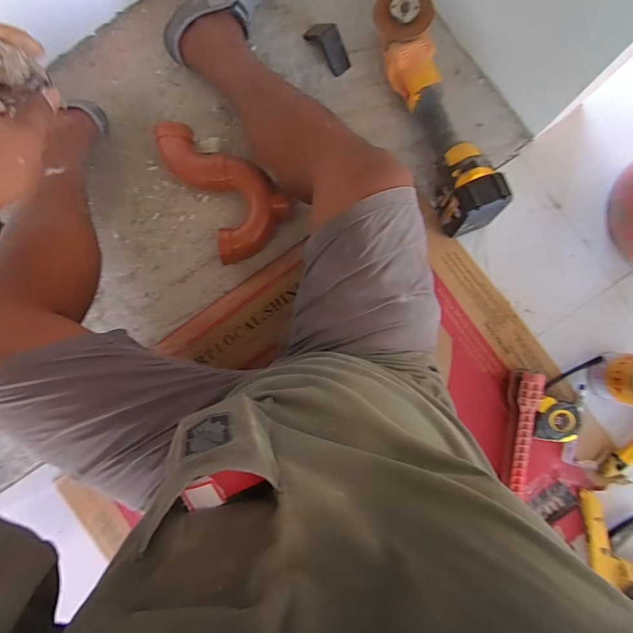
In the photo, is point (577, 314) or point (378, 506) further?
point (577, 314)

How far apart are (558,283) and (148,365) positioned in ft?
2.233

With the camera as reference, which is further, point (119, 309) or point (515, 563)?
point (119, 309)

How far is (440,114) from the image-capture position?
1.953 feet

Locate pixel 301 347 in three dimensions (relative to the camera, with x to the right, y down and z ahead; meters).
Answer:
(-0.021, 0.043, 0.520)

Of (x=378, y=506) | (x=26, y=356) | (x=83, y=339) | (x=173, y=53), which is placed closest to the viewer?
(x=378, y=506)

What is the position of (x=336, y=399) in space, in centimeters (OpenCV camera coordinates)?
(1.8, 7.2, 32.9)

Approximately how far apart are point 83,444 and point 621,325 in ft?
2.750

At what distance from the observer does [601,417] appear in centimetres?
65.0

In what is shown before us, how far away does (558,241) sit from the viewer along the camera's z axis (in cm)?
67.1

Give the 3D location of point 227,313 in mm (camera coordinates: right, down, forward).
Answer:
(-154, -5, 654)

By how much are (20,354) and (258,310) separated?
1.080 ft

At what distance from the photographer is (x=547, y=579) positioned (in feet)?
0.726

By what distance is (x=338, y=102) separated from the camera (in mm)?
681

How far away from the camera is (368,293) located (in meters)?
0.481

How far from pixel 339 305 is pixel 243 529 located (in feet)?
1.024

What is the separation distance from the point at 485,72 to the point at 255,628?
829 millimetres

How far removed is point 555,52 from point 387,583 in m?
0.708

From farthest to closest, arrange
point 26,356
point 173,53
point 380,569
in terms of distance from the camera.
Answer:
1. point 173,53
2. point 26,356
3. point 380,569

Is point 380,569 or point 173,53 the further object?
point 173,53

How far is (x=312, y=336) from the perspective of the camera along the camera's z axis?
0.514 m

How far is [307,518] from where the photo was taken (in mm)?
234

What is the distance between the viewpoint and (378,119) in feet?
2.213
